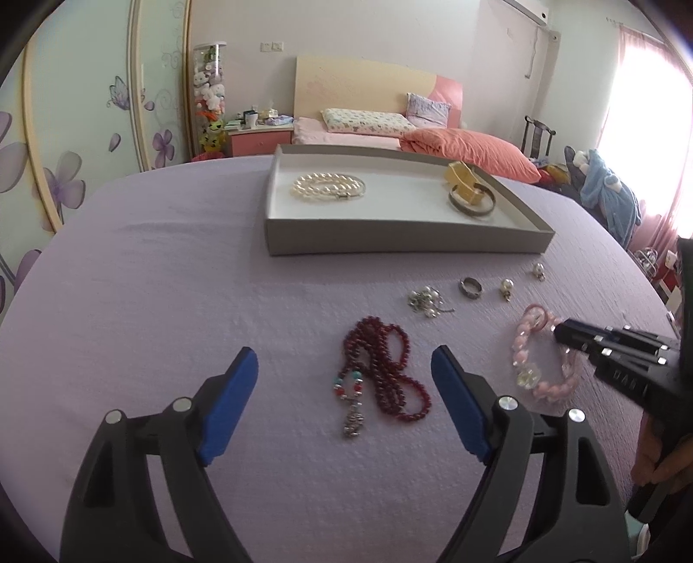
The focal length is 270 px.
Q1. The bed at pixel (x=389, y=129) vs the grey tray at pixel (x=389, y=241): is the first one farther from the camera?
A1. yep

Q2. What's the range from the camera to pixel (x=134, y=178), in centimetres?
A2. 32.5 centimetres

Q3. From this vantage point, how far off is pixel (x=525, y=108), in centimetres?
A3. 201.4 centimetres

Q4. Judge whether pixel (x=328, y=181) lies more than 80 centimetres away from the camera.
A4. nope

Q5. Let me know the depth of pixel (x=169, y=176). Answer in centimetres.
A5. 32.2 centimetres

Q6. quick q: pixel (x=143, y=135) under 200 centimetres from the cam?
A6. yep

